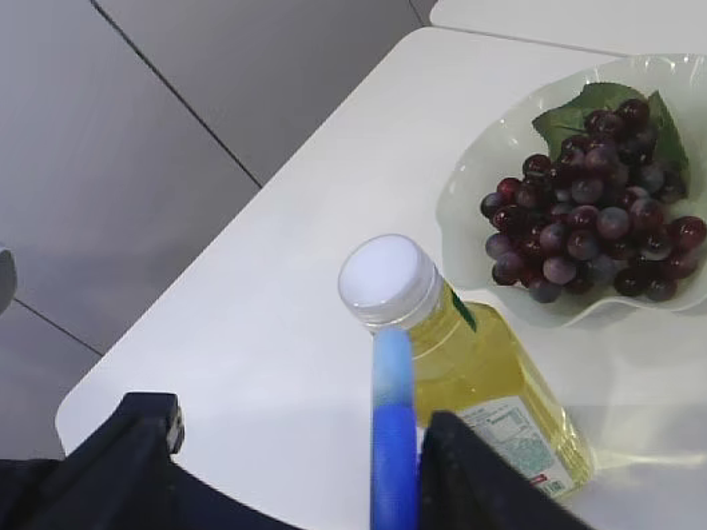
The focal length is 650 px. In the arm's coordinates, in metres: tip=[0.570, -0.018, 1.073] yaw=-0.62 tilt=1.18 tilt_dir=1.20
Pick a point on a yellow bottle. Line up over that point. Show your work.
Yellow bottle: at (473, 367)
Spot straight below the gripper: below the image
Error right in the image ≈ 0.000 m
Error up in the image ≈ 0.103 m
Image right, in the arm's axes = (cos(yaw), sin(yaw)) = (cos(-0.62), sin(-0.62)) = (0.814, -0.581)
Image up, in the arm's axes = (-sin(yaw), cos(yaw)) = (0.581, 0.814)
Move = error right × image right + error up × image up = 0.000 × (0.814, -0.581) + 0.103 × (0.581, 0.814) = (0.060, 0.084) m
New position = tip + move = (0.570, -0.018) + (0.060, 0.084) = (0.630, 0.066) m
Length of the move = √(0.060² + 0.084²) = 0.103 m
Lined up before moving (within 0.02 m)? 0.103 ≥ 0.02, so no
